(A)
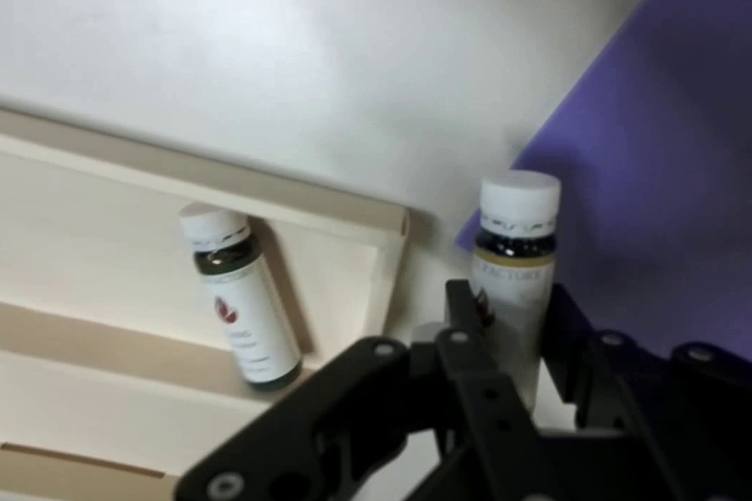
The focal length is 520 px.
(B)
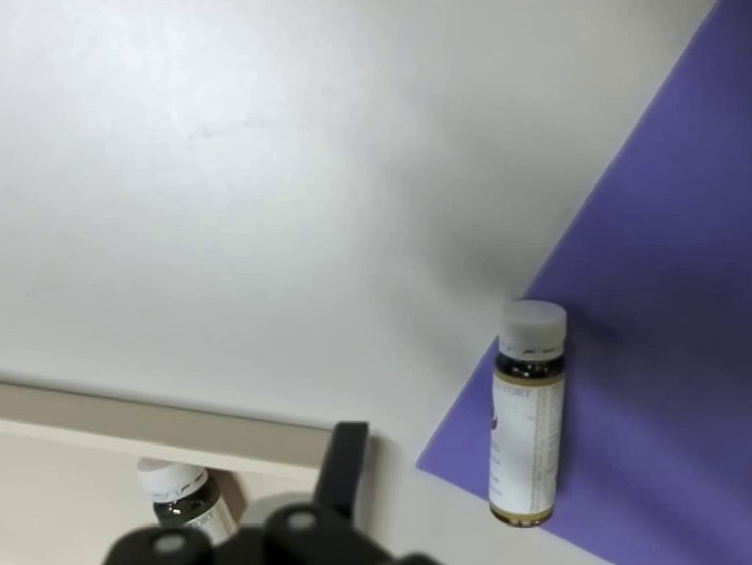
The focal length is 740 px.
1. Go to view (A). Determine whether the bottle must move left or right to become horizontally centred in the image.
right
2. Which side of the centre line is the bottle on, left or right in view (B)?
right
